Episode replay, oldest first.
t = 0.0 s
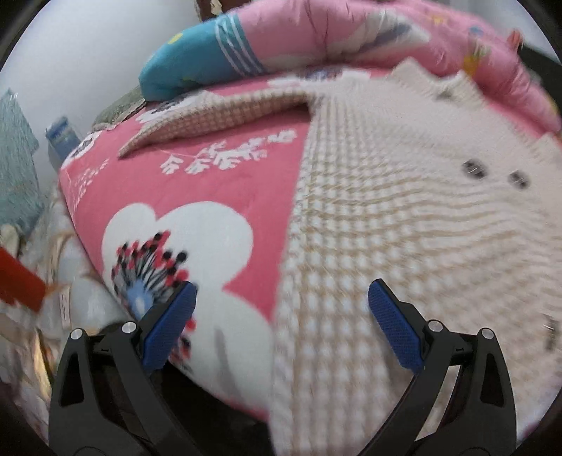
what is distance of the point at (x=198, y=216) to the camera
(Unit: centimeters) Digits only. 18.2
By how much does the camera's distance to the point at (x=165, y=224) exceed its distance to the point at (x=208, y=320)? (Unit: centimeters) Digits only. 5.1
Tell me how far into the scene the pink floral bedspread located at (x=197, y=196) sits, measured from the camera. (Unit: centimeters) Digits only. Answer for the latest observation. 20.0
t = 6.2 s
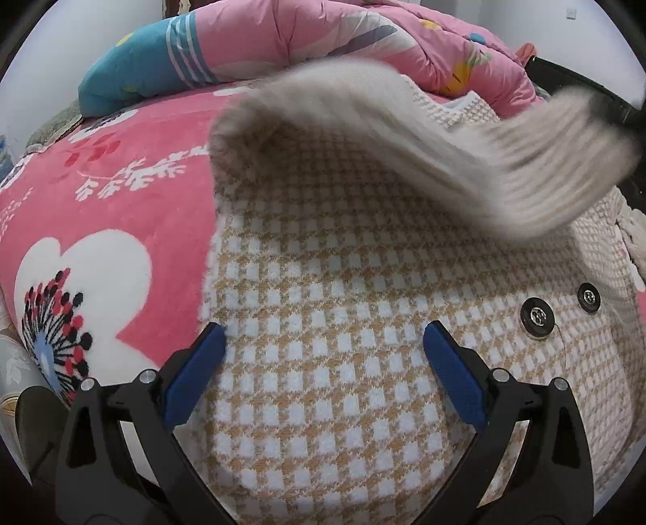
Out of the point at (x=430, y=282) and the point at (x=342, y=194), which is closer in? point at (x=430, y=282)
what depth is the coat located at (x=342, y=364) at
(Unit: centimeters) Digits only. 9.7
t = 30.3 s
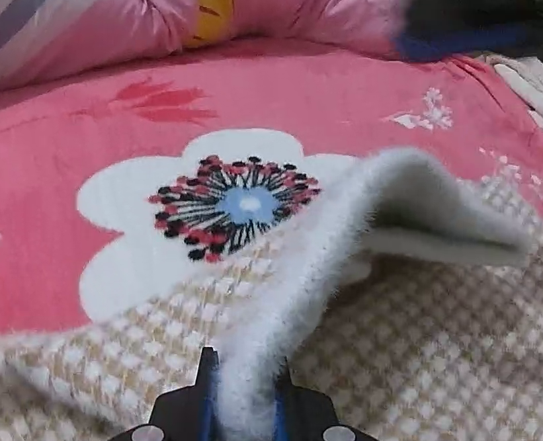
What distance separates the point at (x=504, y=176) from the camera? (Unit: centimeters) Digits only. 37.4
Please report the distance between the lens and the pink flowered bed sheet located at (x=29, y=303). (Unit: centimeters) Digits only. 21.3
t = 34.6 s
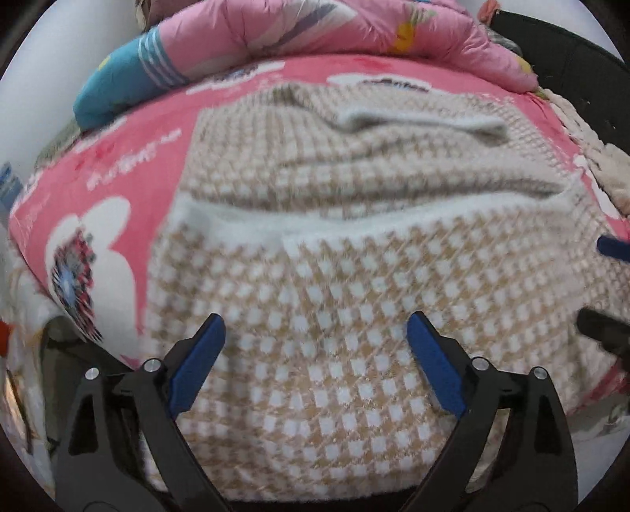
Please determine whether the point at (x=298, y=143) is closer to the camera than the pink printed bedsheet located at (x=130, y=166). Yes
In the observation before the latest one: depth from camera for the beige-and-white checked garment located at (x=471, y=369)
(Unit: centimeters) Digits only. 17.0
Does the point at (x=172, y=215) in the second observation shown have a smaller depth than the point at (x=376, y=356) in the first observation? No
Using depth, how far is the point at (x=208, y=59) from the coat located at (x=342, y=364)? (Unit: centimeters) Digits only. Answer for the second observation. 62.4
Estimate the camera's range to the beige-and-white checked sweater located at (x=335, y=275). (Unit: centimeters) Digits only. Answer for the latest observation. 12.4
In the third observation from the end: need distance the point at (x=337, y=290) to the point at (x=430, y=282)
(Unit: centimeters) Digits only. 5.1
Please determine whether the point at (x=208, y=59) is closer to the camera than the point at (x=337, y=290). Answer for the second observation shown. No
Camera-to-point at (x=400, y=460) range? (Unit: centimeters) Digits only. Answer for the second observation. 7.1
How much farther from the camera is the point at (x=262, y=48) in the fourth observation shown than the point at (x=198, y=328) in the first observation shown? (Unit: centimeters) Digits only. 37.4
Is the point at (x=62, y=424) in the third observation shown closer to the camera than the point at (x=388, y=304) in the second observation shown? No
